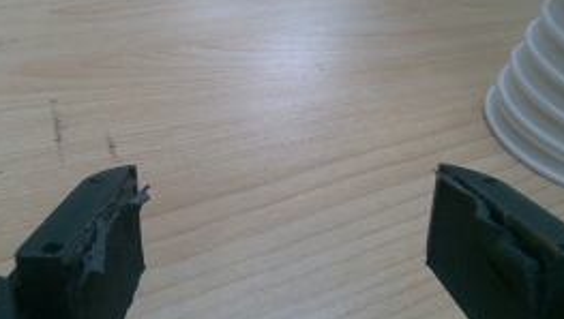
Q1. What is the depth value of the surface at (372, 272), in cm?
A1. 18 cm

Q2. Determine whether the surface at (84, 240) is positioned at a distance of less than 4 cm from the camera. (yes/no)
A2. no

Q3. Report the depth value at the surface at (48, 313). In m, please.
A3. 0.06 m

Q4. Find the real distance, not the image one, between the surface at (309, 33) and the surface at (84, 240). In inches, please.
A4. 9 in

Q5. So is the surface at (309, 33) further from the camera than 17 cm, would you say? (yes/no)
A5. yes

